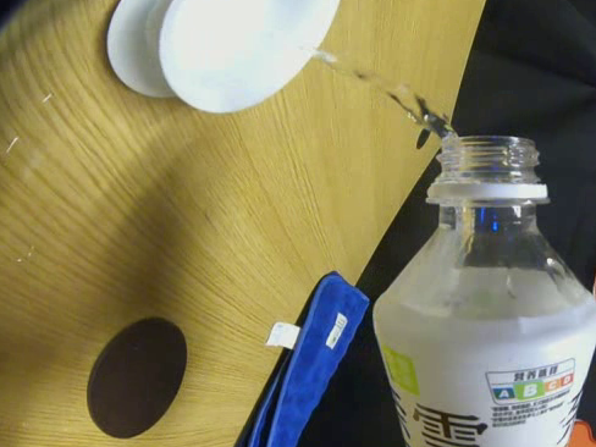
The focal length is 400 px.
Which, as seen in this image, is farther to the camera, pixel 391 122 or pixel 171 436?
pixel 391 122

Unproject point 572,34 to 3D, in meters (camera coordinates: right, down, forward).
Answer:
(0.516, -0.516, 0.619)

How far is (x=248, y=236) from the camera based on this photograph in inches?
13.93

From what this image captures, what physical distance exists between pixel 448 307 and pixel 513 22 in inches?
34.82

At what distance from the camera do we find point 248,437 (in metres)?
0.419

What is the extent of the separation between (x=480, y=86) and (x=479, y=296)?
2.485 ft

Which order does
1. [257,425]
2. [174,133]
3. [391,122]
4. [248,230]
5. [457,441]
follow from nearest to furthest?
[457,441]
[174,133]
[248,230]
[257,425]
[391,122]

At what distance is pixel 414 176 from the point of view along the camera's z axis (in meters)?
0.666

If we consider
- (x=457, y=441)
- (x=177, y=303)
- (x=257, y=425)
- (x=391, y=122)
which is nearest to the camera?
(x=457, y=441)

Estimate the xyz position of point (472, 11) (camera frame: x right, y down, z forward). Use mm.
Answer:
(227, -414, 522)

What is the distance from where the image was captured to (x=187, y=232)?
0.281m

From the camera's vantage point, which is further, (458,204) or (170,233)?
(170,233)

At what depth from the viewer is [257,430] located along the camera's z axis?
410 mm

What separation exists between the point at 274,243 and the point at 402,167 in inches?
12.24

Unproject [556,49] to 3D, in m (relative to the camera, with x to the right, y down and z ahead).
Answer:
(0.489, -0.467, 0.643)

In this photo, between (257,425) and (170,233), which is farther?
(257,425)

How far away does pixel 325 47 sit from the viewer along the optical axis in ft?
1.018

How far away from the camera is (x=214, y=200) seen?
29.7 centimetres

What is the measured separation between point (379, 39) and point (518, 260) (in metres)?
0.375

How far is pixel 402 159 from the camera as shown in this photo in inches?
23.27

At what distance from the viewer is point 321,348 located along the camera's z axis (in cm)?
50.5

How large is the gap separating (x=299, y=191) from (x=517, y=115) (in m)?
0.500

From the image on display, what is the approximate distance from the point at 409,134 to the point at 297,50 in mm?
449
